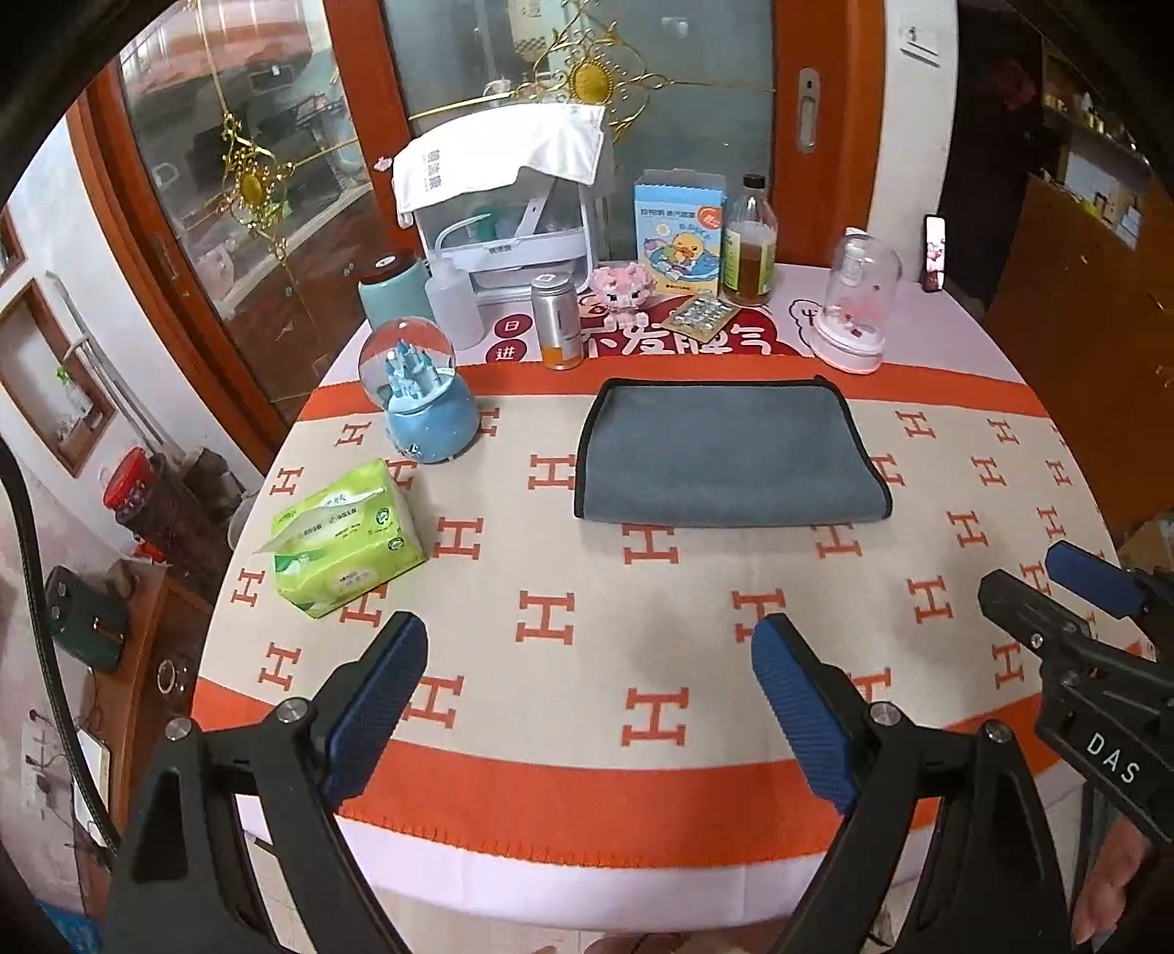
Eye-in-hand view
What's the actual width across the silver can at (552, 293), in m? Somewhere near 0.050m.
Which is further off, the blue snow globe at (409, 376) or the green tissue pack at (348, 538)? The blue snow globe is deeper.
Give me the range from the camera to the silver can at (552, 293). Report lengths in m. The depth is 0.457m.
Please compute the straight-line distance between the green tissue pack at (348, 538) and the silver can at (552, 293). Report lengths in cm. Close to 32.5cm.
